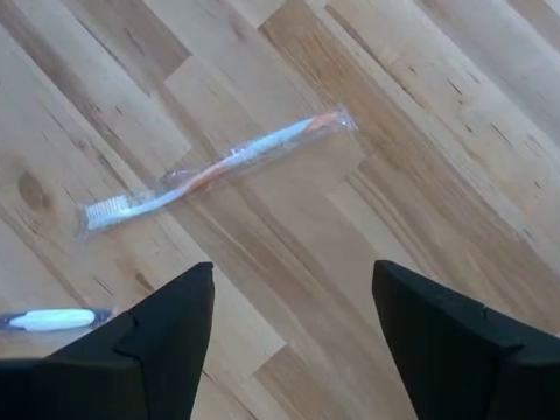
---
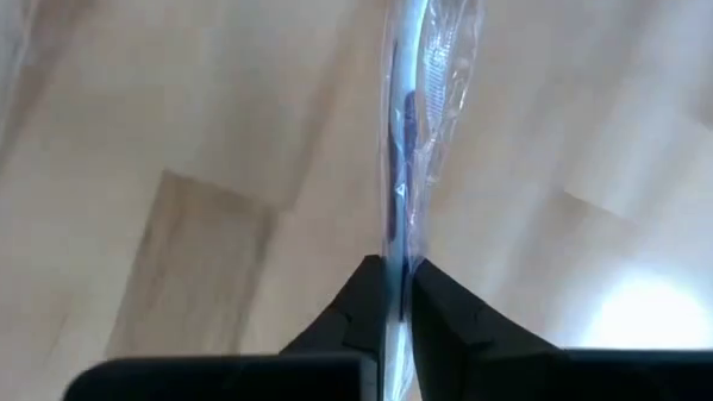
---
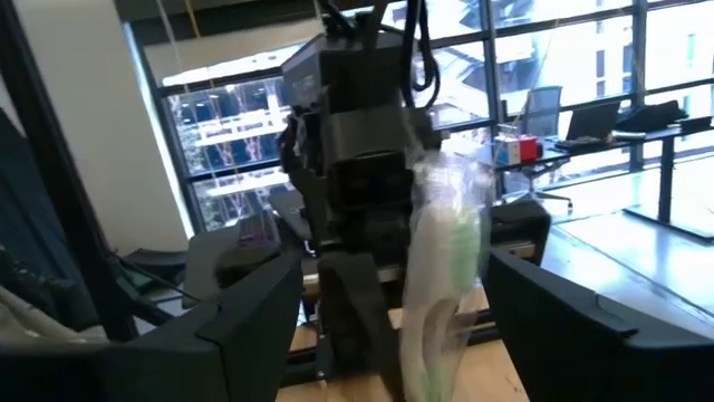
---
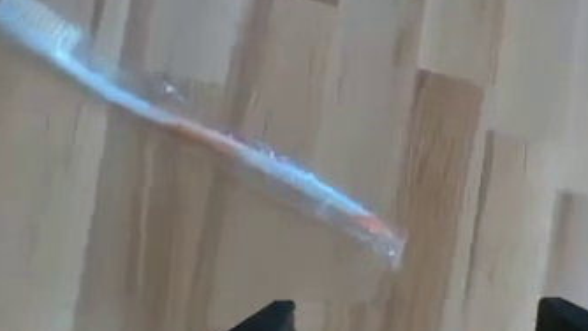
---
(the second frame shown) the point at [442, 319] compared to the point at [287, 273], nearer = The point at [442, 319].
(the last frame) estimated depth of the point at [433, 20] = 286 millimetres.
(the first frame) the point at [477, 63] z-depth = 259 millimetres.
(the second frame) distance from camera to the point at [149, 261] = 125 millimetres.
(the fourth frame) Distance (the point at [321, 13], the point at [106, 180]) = 122 millimetres.
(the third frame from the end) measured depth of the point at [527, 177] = 146 millimetres.
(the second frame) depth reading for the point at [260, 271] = 133 millimetres.
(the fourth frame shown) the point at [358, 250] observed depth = 267 millimetres.
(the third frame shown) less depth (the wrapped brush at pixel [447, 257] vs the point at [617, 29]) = The wrapped brush at pixel [447, 257].
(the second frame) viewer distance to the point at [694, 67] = 151 millimetres.
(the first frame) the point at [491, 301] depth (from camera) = 256 millimetres.
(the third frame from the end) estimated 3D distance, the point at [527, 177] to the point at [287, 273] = 97 millimetres.
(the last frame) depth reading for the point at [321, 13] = 274 millimetres.
